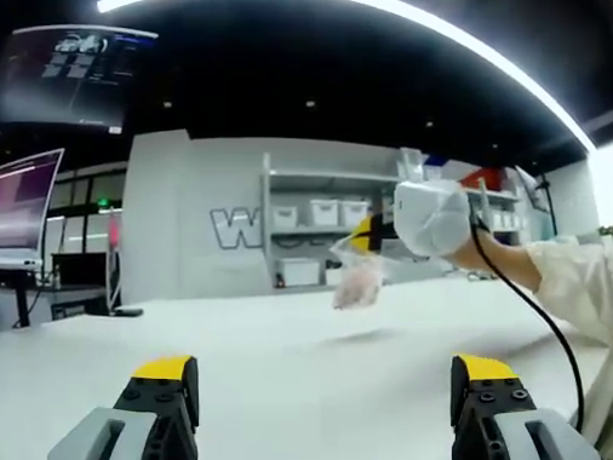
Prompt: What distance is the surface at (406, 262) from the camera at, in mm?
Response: Its depth is about 298 mm.

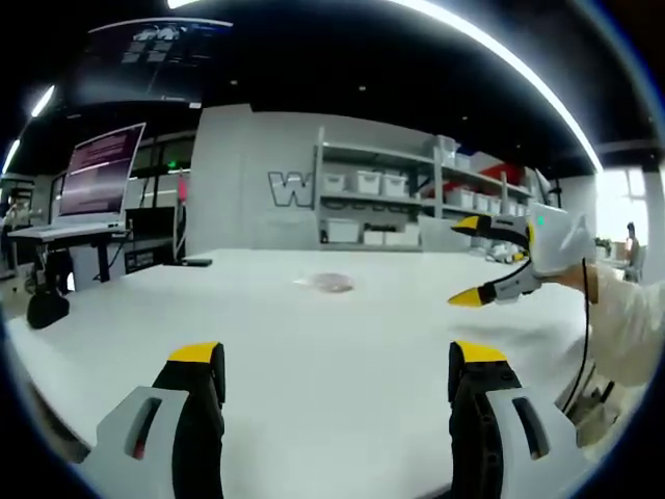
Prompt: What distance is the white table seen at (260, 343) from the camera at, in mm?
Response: Its depth is about 215 mm.

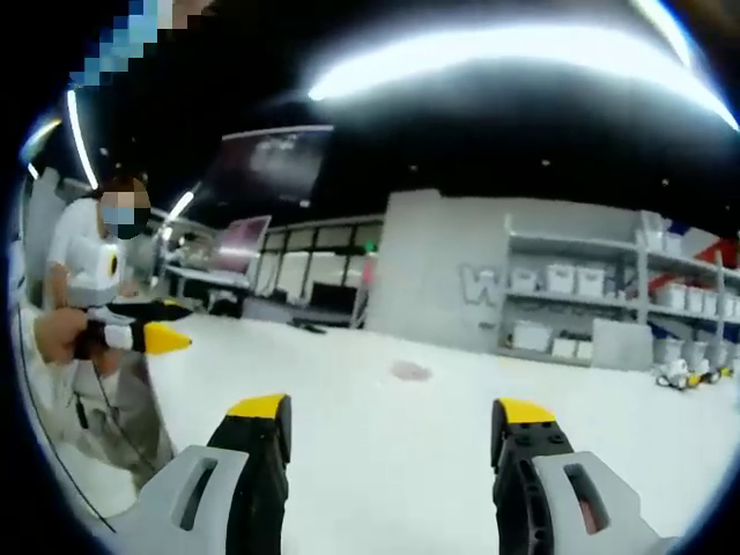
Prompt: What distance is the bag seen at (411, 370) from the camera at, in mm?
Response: Its depth is about 509 mm.

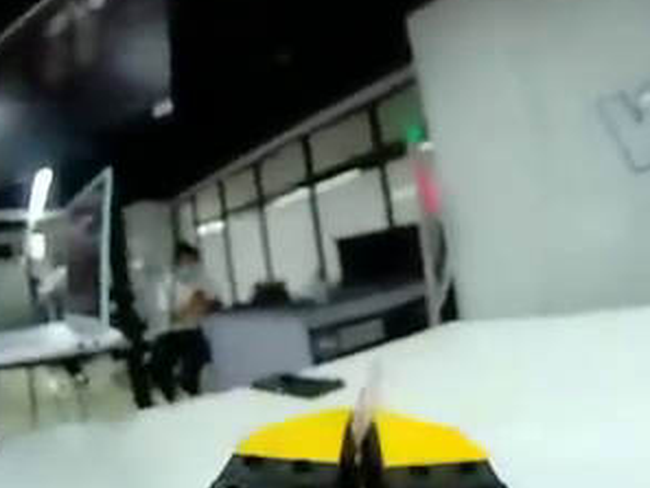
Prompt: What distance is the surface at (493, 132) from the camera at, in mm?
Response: Its depth is about 2627 mm.

